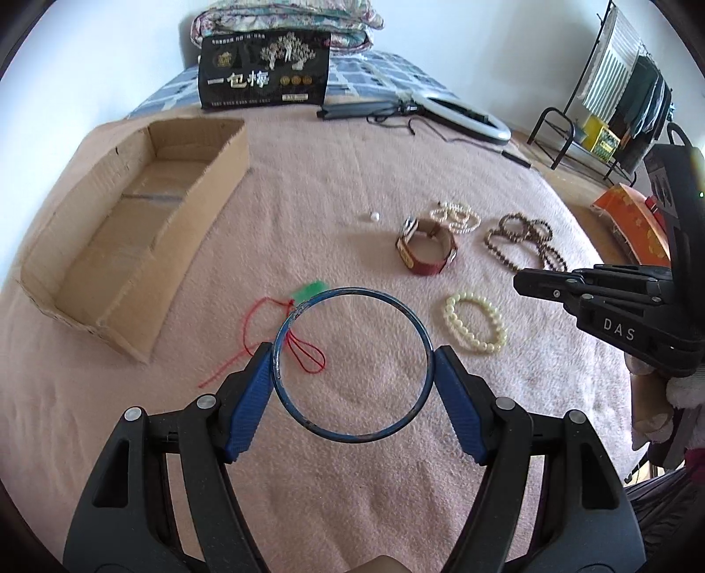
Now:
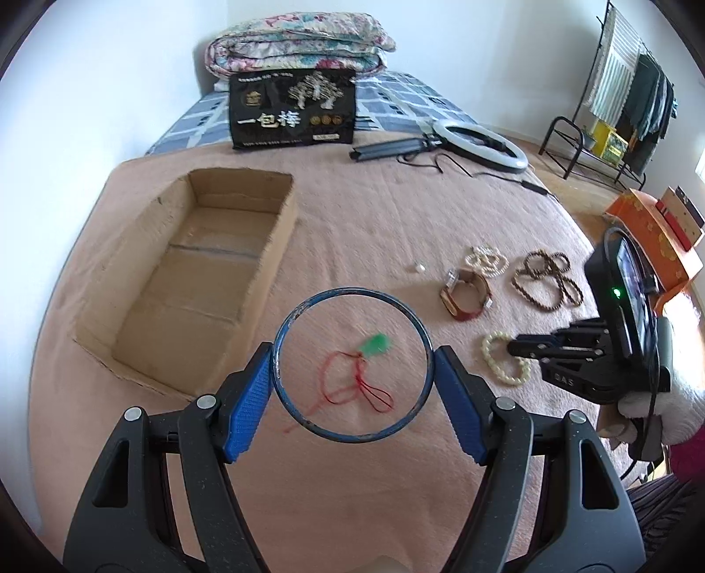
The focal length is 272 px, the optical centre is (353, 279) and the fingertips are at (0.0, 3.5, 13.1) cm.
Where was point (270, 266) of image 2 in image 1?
[203, 202]
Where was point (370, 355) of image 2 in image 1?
[303, 304]
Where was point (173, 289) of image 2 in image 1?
[117, 236]
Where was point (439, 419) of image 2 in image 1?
[384, 388]
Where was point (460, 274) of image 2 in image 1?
[420, 224]
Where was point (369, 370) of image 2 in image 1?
[301, 321]
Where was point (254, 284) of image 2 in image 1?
[176, 213]
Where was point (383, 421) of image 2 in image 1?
[313, 385]
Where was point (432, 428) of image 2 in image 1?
[374, 398]
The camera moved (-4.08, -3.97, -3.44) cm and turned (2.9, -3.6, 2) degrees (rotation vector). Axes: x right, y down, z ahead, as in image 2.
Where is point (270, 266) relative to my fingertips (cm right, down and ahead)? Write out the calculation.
In image 1: (203, 202)
Lens distortion: too large to triangulate
Estimated depth ≈ 25.8 cm
Right of the camera ≈ -8.1 cm
Down from the camera ≈ -1.3 cm
Offset = (right, down, depth) − fingertips = (-8.1, -1.3, 25.8) − (0.0, 3.5, 13.1) = (-8.1, -4.8, 12.7) cm
Between the fingers? no
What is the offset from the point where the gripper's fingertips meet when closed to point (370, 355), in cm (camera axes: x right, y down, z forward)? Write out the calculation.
In image 1: (303, 304)
Lens distortion: small
With the camera's turn undone = (303, 304) rotated by (-2.9, 3.6, -2) degrees = (321, 319)
Shift in x = 321 − 370 = -49 px
Pixels from centre = 321 − 353 = -32 px
Depth = (focal length × move right − pixels from centre × move ahead) / shift = (272 × (-4.08) − (-32) × (-3.44)) / (-49) = (-1109.76 − 110.08) / (-49) = -1219.84 / (-49) = 24.9 cm
Right of the camera ≈ 1.6 cm
Down from the camera ≈ 7.2 cm
Offset = (right, down, depth) − fingertips = (1.6, 7.2, 24.9) − (0.0, 3.5, 13.1) = (1.6, 3.7, 11.8) cm
Between the fingers? no
